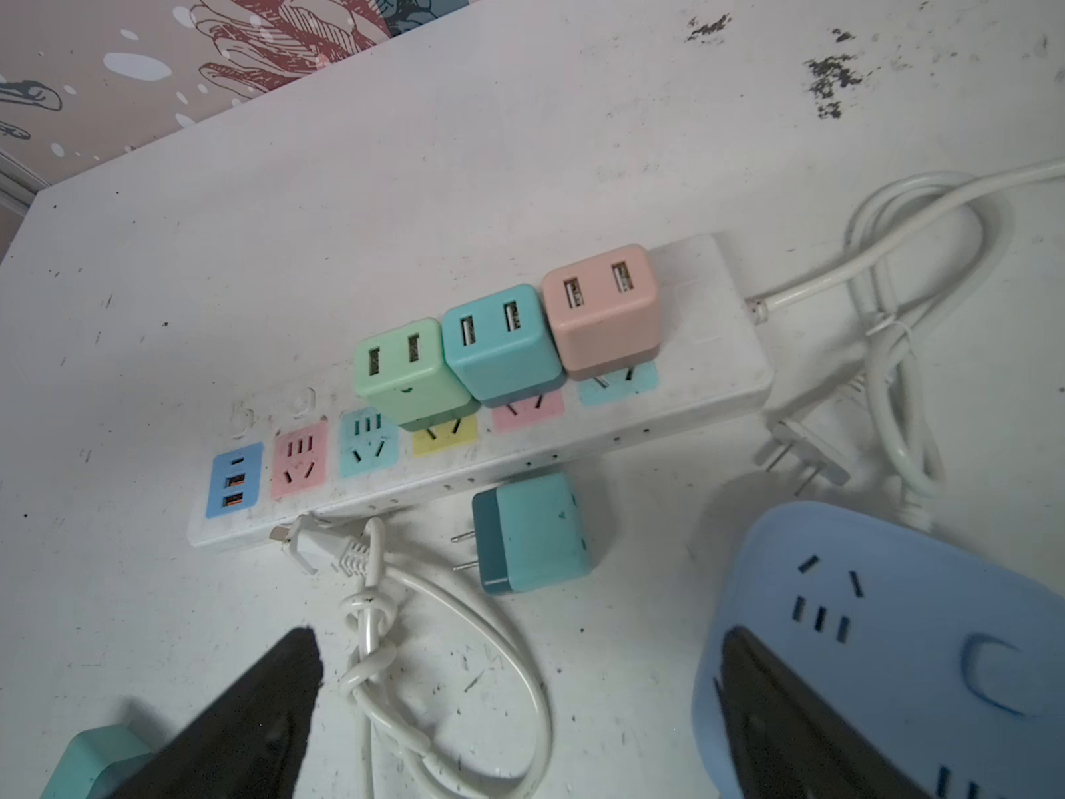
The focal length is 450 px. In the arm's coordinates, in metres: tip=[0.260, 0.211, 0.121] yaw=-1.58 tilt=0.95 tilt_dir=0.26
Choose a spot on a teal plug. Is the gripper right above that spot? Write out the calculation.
Teal plug: at (531, 544)
Where the gripper would land: (607, 632)
Gap right in the image ≈ -0.024 m
Gap up in the image ≈ 0.032 m
Image right, in the arm's axes = (cos(yaw), sin(yaw)) = (cos(-1.58), sin(-1.58)) = (-0.009, -1.000)
Image up, in the arm's axes = (-sin(yaw), cos(yaw)) = (1.000, -0.009)
Move = gap right * image right + gap up * image up = -0.024 * (-0.009, -1.000) + 0.032 * (1.000, -0.009) = (0.032, 0.024) m
Goal = tip + move = (0.260, 0.211) + (0.032, 0.024) = (0.292, 0.235) m
Length of the move = sqrt(0.032^2 + 0.024^2) = 0.040 m
Lined up (within 0.02 m)? 0.040 >= 0.02, so no
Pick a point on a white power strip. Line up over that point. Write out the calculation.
White power strip: at (367, 467)
Where the gripper would land: (607, 632)
Gap right in the image ≈ -0.106 m
Gap up in the image ≈ 0.069 m
Image right, in the arm's axes = (cos(yaw), sin(yaw)) = (cos(-1.58), sin(-1.58)) = (-0.009, -1.000)
Image up, in the arm's axes = (-sin(yaw), cos(yaw)) = (1.000, -0.009)
Move = gap right * image right + gap up * image up = -0.106 * (-0.009, -1.000) + 0.069 * (1.000, -0.009) = (0.070, 0.105) m
Goal = tip + move = (0.260, 0.211) + (0.070, 0.105) = (0.330, 0.316) m
Length of the move = sqrt(0.070^2 + 0.105^2) = 0.126 m
Lined up before moving (within 0.02 m)? 0.126 >= 0.02, so no
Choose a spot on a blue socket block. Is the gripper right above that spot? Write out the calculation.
Blue socket block: at (496, 334)
Where the gripper would land: (607, 632)
Gap right in the image ≈ -0.020 m
Gap up in the image ≈ 0.097 m
Image right, in the arm's axes = (cos(yaw), sin(yaw)) = (cos(-1.58), sin(-1.58)) = (-0.009, -1.000)
Image up, in the arm's axes = (-sin(yaw), cos(yaw)) = (1.000, -0.009)
Move = gap right * image right + gap up * image up = -0.020 * (-0.009, -1.000) + 0.097 * (1.000, -0.009) = (0.097, 0.019) m
Goal = tip + move = (0.260, 0.211) + (0.097, 0.019) = (0.357, 0.230) m
Length of the move = sqrt(0.097^2 + 0.019^2) = 0.099 m
Lined up (within 0.02 m)? 0.099 >= 0.02, so no
